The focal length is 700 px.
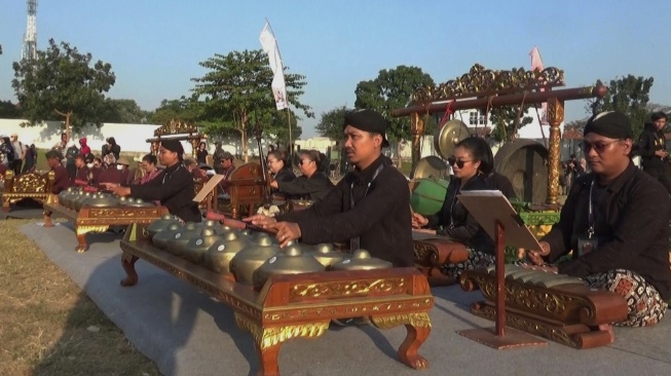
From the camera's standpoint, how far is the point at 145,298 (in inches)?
187

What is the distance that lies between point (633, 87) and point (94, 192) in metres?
33.2

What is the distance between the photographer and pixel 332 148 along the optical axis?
99.9ft

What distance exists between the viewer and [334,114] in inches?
1642

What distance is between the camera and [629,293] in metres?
3.71

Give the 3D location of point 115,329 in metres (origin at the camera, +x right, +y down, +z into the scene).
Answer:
(-1.36, 0.87, 4.34)

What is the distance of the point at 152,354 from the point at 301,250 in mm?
1042

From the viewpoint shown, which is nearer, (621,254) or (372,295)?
(372,295)

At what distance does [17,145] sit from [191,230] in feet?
43.2

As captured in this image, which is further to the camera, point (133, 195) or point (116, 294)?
point (133, 195)

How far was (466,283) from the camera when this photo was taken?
4.29m

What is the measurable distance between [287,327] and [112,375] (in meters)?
1.14

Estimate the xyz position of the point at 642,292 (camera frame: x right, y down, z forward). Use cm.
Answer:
(164, 56, 374)

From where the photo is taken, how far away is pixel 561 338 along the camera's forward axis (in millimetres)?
3598

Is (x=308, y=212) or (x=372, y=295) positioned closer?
(x=372, y=295)

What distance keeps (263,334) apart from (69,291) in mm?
3263

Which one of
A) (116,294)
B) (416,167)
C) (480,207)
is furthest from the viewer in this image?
(416,167)

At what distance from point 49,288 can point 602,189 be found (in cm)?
419

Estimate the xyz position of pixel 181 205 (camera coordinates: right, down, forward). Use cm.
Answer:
(-153, 18, 695)

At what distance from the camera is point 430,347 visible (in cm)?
353

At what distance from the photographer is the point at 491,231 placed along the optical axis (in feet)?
12.3

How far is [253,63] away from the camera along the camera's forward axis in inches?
1224

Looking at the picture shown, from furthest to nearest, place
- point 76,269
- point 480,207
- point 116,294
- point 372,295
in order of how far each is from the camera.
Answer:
point 76,269, point 116,294, point 480,207, point 372,295
